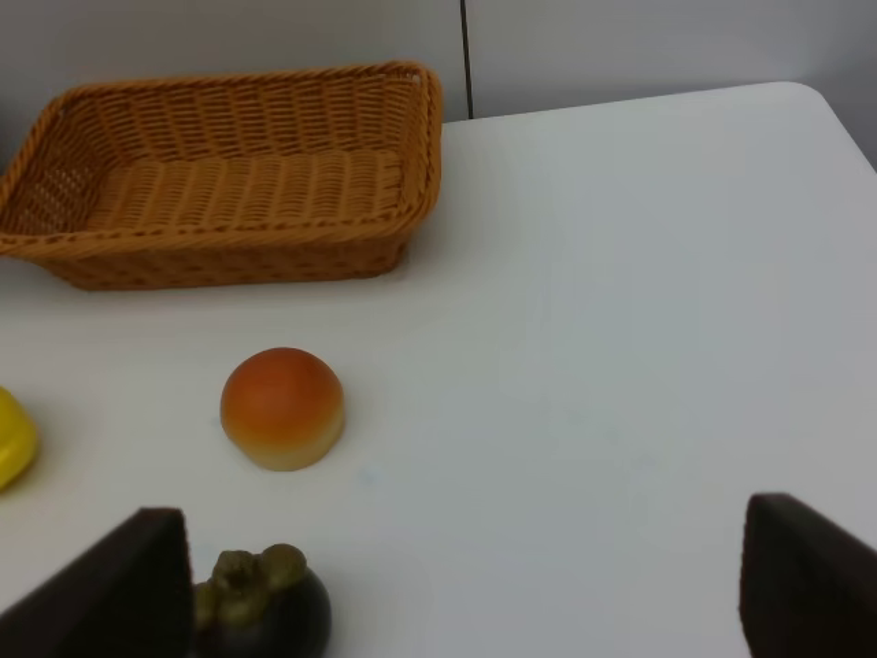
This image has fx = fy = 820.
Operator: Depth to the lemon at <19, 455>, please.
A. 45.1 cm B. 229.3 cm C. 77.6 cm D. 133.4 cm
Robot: A
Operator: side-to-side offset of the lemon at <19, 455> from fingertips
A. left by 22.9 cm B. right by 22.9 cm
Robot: A
